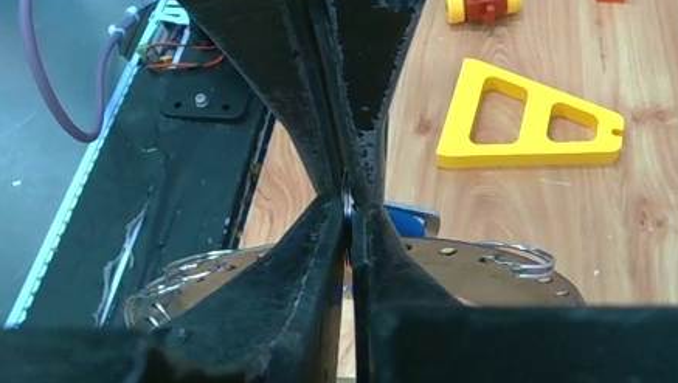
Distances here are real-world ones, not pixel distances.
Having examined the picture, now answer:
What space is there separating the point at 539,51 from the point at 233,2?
476 mm

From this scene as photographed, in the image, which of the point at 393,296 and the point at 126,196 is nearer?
the point at 393,296

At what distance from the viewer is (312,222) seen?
12.9cm

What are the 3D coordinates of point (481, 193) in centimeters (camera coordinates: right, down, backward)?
(10.1, 0.0, -46.3)

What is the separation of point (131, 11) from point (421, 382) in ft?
2.069

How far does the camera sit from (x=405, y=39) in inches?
4.14

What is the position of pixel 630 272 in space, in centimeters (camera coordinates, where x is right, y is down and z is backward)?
(18.6, 5.1, -41.8)

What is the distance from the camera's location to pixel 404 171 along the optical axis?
48.2cm

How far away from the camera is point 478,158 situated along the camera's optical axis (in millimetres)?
465

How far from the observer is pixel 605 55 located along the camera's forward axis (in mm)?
516

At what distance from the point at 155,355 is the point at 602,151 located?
1.503ft

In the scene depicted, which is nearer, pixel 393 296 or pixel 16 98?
pixel 393 296

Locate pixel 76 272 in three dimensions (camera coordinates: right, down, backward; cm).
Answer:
(-17.7, 5.4, -46.9)

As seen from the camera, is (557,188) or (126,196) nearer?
(557,188)

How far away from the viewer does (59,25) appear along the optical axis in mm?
611

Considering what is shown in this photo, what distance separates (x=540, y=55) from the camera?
0.525 meters

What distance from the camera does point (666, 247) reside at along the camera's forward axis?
1.389ft

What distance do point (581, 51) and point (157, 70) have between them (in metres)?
0.351

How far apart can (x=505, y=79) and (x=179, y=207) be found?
259 millimetres

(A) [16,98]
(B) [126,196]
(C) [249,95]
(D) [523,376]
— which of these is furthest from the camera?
(A) [16,98]

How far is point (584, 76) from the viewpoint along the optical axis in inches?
19.97

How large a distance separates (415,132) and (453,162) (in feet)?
0.146

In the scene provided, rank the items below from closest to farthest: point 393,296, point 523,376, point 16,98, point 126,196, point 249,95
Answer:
point 523,376 → point 393,296 → point 126,196 → point 249,95 → point 16,98
